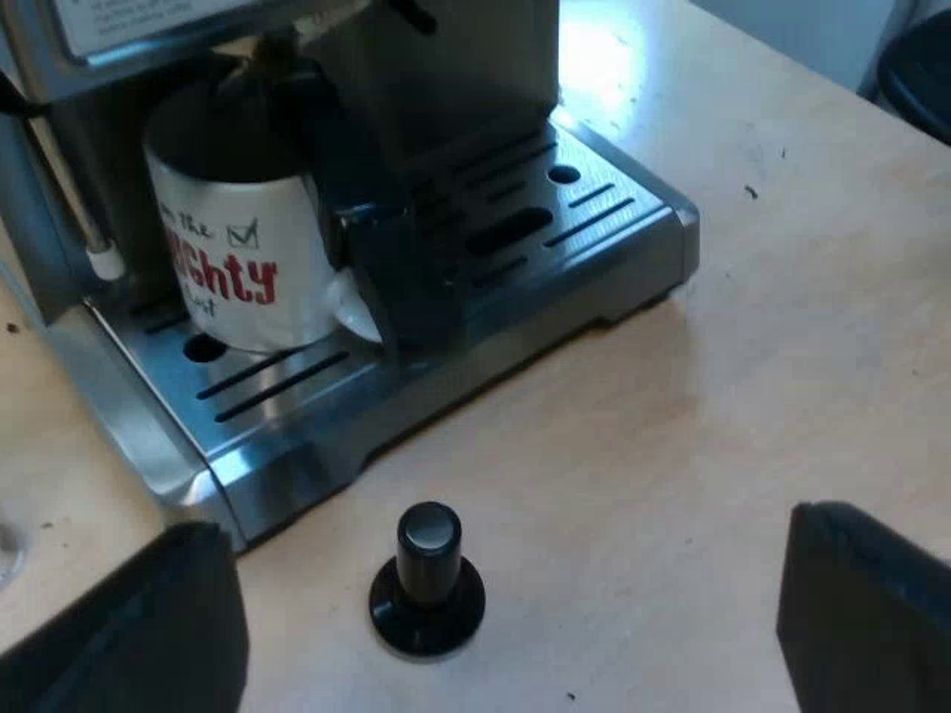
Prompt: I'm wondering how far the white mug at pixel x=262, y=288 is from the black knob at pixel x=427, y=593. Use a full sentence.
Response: Taking depth into account, the black knob at pixel x=427, y=593 and the white mug at pixel x=262, y=288 are 14.1 cm apart.

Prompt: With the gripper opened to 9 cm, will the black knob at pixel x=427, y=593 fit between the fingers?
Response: yes

